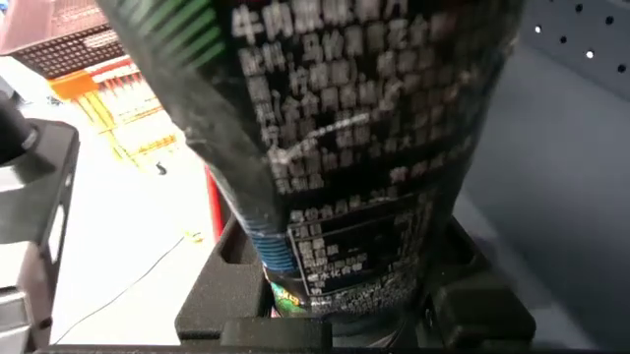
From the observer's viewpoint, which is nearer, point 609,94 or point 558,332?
point 558,332

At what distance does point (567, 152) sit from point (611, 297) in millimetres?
100

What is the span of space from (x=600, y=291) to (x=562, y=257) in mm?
21

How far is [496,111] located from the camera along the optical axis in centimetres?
25.5

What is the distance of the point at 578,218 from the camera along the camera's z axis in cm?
18.6

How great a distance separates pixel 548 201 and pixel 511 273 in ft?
0.192

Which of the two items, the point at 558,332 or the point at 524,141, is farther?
the point at 524,141

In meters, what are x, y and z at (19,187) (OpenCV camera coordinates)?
(-0.358, 0.012, 0.383)

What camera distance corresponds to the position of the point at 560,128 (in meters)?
0.234

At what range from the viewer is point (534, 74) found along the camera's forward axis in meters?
0.281

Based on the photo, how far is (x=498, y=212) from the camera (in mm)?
195

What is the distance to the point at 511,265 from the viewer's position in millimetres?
174

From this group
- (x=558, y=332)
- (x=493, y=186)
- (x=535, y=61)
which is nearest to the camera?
(x=558, y=332)

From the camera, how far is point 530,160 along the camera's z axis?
0.714 ft

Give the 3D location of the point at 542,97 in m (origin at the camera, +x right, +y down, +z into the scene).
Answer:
(0.185, -0.065, 0.259)

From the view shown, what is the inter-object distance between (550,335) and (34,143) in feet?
1.811

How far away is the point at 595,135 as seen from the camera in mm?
224

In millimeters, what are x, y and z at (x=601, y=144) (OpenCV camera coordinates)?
(196, -23, 218)

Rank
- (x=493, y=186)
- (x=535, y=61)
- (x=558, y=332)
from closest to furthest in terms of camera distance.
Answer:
(x=558, y=332), (x=493, y=186), (x=535, y=61)

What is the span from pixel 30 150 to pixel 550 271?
1.775 ft

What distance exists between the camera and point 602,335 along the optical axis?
0.149m

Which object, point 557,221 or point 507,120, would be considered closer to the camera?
point 557,221

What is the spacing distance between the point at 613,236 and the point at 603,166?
54mm
